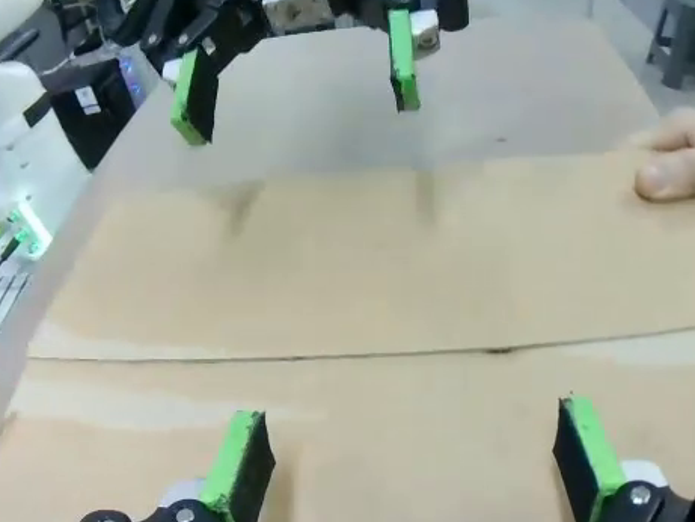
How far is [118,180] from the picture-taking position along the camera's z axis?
51.8cm

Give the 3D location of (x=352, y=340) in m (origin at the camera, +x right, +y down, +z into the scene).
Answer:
(0.002, 0.030, 0.209)

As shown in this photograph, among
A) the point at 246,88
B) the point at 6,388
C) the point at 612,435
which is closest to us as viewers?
the point at 612,435

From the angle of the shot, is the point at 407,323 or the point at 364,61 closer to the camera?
the point at 407,323

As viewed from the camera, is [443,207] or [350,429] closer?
[350,429]

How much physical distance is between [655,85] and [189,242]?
2324 mm

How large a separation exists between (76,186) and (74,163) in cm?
3.1

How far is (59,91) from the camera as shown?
1.68 meters

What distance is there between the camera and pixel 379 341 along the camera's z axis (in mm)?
207

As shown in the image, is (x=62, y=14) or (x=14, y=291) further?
(x=62, y=14)

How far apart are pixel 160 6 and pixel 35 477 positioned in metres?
0.22

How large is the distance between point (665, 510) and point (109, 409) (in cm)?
19.9

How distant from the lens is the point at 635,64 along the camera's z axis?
7.045ft

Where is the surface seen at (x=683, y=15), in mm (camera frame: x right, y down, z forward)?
(1368, -1022, 1794)

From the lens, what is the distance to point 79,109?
1690 mm

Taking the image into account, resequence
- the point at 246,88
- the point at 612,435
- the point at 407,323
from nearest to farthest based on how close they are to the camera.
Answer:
the point at 612,435, the point at 407,323, the point at 246,88

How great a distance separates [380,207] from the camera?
0.26 m

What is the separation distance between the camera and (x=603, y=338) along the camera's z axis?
18.8 centimetres

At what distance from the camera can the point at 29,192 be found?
613mm

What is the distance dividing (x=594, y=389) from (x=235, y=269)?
16.3 centimetres

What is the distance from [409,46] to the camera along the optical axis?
7.83 inches

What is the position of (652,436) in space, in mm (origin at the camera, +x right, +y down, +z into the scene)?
(101, 59, 156)

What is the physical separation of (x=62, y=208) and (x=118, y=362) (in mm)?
523
